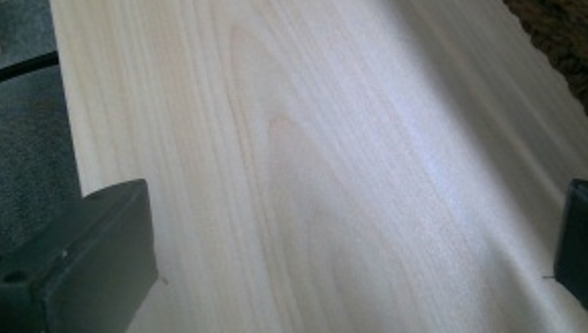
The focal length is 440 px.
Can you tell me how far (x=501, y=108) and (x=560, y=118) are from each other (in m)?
0.017

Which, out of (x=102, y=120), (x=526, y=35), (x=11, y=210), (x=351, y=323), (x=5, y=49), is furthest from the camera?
(x=5, y=49)

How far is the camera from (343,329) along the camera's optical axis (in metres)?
0.120

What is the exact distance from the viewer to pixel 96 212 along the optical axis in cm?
8.0

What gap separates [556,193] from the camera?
0.122 m

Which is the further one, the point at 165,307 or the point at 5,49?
the point at 5,49

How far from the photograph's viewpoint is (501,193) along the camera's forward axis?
12.5 centimetres

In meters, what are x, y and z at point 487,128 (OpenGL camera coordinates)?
(0.060, 0.012, -0.134)

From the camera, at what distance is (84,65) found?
17.9 centimetres

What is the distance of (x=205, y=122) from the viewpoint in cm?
15.6

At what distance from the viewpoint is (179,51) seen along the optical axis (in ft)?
0.563

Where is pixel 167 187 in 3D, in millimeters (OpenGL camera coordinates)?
(-42, -7, -149)

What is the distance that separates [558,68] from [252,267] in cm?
11.3

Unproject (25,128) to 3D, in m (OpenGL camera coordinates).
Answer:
(-0.164, 0.023, -0.277)

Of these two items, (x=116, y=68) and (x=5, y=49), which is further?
(x=5, y=49)

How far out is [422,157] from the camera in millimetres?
135

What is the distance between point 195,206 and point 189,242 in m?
0.012

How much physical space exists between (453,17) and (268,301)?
0.114 meters

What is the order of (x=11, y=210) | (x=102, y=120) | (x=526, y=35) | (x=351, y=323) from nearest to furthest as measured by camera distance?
1. (x=351, y=323)
2. (x=526, y=35)
3. (x=102, y=120)
4. (x=11, y=210)

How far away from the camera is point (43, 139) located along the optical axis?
27.4 centimetres

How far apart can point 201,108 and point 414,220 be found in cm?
8.3

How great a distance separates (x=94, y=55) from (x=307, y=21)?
0.087 m

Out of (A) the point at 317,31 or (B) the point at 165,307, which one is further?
(A) the point at 317,31
